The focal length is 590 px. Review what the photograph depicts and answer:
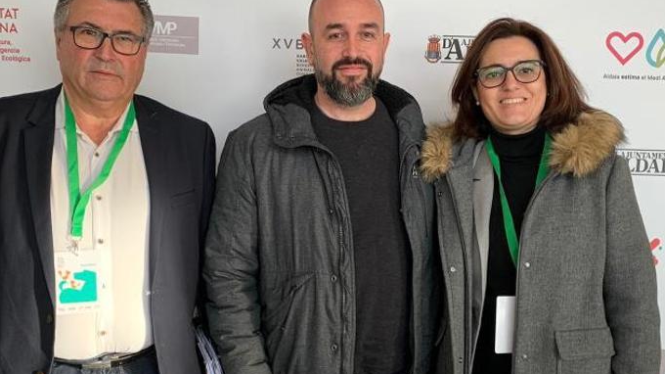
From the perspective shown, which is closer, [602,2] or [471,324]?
[471,324]

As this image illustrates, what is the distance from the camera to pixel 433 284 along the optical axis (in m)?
1.69

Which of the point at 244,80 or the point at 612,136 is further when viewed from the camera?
the point at 244,80

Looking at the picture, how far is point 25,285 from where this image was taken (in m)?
1.48

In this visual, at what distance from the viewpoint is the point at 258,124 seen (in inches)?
67.1

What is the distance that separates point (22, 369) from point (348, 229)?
0.91 m

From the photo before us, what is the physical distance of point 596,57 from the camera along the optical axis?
228 centimetres

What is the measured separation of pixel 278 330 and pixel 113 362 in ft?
1.45

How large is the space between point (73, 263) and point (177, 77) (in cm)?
97

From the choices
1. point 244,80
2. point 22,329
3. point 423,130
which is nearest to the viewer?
point 22,329

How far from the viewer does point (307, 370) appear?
159cm

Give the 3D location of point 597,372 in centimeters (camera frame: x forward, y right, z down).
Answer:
(149, 67, 47)

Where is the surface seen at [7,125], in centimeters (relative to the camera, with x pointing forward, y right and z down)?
(153, -86, -16)

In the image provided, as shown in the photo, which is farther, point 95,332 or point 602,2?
point 602,2

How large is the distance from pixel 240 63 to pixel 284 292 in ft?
3.29

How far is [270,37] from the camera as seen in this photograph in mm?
2234

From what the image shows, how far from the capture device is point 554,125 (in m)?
1.61

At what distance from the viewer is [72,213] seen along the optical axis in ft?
4.97

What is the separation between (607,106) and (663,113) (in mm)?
211

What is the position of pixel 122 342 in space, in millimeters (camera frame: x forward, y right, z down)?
(1519, -550, 406)

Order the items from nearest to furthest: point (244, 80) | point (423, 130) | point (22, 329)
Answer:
1. point (22, 329)
2. point (423, 130)
3. point (244, 80)

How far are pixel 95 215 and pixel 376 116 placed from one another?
0.83 meters

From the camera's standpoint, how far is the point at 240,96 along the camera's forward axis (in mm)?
2255
